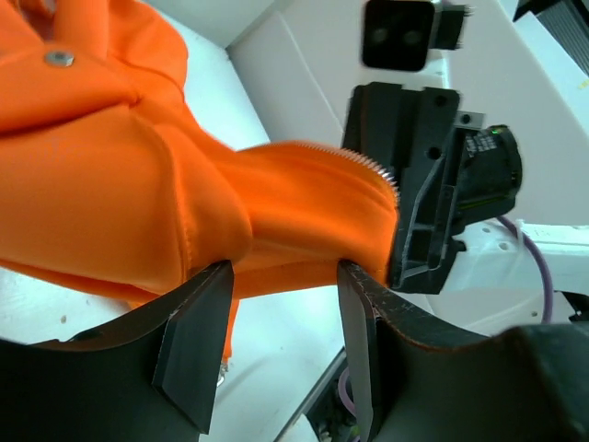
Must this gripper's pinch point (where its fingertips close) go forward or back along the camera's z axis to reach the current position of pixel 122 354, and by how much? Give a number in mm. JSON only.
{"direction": "back", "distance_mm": 91}

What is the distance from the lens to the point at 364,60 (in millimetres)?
229

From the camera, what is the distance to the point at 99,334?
0.073m

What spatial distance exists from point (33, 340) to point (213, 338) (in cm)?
22.2

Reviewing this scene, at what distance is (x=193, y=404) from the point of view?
0.095 m

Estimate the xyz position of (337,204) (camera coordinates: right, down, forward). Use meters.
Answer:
(0.017, -0.009, 0.150)

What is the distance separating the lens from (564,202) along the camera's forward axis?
0.651 metres

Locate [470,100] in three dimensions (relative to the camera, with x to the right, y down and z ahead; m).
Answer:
(0.338, -0.244, 0.696)

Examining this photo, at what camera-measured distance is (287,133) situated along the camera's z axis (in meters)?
0.859

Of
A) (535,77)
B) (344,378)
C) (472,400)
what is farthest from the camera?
(535,77)

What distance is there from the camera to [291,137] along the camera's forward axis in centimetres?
85.7

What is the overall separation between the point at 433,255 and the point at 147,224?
16.0 centimetres

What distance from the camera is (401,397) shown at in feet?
0.208

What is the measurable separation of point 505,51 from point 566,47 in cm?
295.2

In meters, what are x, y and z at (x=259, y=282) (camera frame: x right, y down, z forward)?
(-0.017, 0.025, 0.162)

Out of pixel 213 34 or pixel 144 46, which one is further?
pixel 213 34

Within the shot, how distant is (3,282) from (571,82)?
2.079m

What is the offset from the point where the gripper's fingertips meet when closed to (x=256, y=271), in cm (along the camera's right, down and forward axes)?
(-1.2, 0.4, 1.0)

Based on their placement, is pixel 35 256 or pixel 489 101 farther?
pixel 489 101

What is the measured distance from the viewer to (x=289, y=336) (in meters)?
0.527

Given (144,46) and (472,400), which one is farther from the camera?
(144,46)

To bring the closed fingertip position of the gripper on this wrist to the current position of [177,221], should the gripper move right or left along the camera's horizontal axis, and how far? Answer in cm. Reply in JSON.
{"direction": "left", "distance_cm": 3.8}

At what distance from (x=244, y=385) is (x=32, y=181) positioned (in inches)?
13.48

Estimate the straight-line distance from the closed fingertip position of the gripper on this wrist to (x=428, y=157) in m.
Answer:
0.100

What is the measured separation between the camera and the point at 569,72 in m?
1.596

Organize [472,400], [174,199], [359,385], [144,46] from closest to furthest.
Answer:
1. [472,400]
2. [359,385]
3. [174,199]
4. [144,46]

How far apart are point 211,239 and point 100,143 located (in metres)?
0.061
